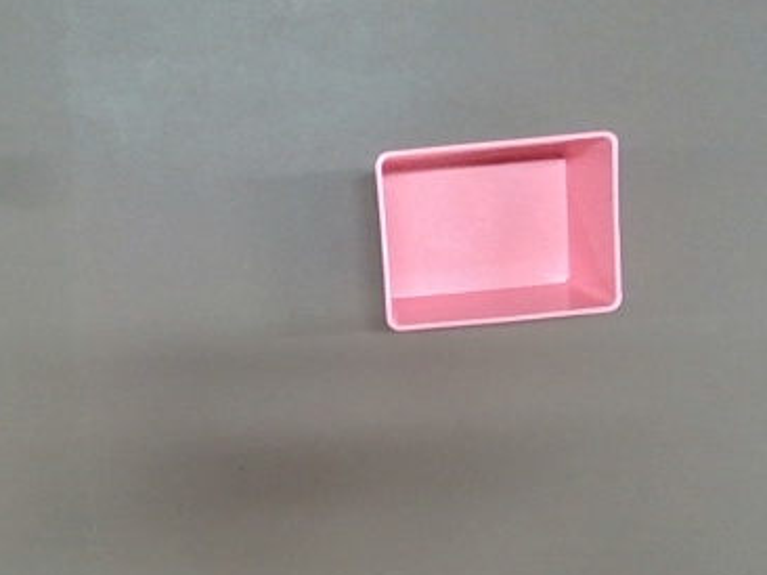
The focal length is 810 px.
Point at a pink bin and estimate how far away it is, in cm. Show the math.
Location: (499, 233)
Edges: (382, 242), (617, 220)
Size in pixels = sqrt((617 - 382)^2 + (242 - 220)^2) = 236 px
Real size: about 15.0 cm
Distance = focal length * real size / size in pixels = 810 * 15.0 / 236 = 51.5 cm
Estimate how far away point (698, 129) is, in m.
0.54
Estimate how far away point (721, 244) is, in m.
0.55
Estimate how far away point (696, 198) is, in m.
0.55
